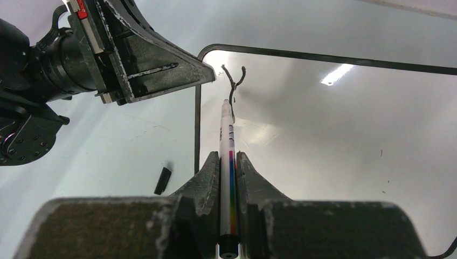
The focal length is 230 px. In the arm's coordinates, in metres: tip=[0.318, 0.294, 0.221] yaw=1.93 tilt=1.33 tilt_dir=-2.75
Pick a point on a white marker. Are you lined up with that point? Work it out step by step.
White marker: pixel (227, 124)
Spot straight below the gripper: (229, 157)
Error right in the image ≈ -0.002 m
Error up in the image ≈ 0.028 m
Image right, in the arm's axes = (cos(yaw), sin(yaw)) = (cos(1.93), sin(1.93)) = (-0.352, 0.936)
Image up, in the arm's axes = (-sin(yaw), cos(yaw)) = (-0.936, -0.352)
Move = error right * image right + error up * image up = -0.002 * (-0.352, 0.936) + 0.028 * (-0.936, -0.352) = (-0.026, -0.012) m
New position = tip + move = (0.318, 0.294) + (-0.026, -0.012) = (0.292, 0.282) m
Distance to move = sqrt((-0.026)^2 + (-0.012)^2) = 0.029 m
Lined up (within 0.02 m)? 0.029 >= 0.02, so no
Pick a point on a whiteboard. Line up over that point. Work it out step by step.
Whiteboard: pixel (345, 140)
Spot straight below the gripper: (229, 157)
Error right in the image ≈ 0.104 m
Error up in the image ≈ 0.040 m
Image right, in the arm's axes = (cos(yaw), sin(yaw)) = (cos(1.93), sin(1.93)) = (-0.352, 0.936)
Image up, in the arm's axes = (-sin(yaw), cos(yaw)) = (-0.936, -0.352)
Move = error right * image right + error up * image up = 0.104 * (-0.352, 0.936) + 0.040 * (-0.936, -0.352) = (-0.074, 0.083) m
New position = tip + move = (0.318, 0.294) + (-0.074, 0.083) = (0.244, 0.377) m
Distance to move = sqrt((-0.074)^2 + 0.083^2) = 0.111 m
Already lined up (within 0.02 m)? 0.111 >= 0.02, so no
